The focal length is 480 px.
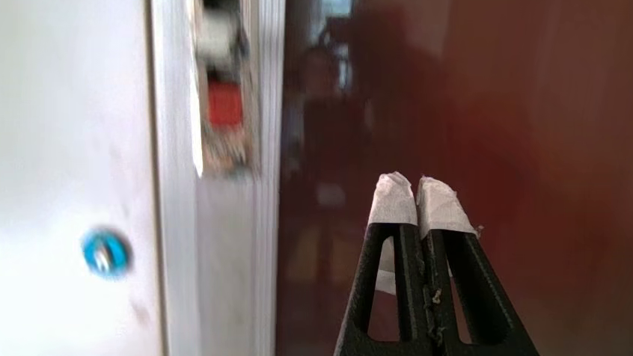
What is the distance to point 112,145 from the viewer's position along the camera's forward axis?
49.9 centimetres

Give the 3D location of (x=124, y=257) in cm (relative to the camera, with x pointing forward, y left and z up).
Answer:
(53.1, 20.0, -8.5)

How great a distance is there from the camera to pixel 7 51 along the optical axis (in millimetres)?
496

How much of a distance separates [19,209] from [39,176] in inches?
1.81

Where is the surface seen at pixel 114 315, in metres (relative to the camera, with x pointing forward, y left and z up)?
(0.550, 0.219, -0.153)

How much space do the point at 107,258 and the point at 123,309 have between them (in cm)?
6.0

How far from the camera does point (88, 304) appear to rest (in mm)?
552

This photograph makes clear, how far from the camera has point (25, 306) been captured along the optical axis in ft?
1.86

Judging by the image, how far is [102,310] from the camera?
1.808ft

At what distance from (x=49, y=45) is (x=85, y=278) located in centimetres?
23.7

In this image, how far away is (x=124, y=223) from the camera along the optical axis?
51.9 cm

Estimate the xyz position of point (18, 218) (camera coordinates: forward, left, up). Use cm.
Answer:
(54.0, 30.8, -4.3)

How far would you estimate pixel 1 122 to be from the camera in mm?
516

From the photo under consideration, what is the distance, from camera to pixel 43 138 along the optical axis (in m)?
0.51

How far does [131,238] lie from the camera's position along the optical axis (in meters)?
0.52
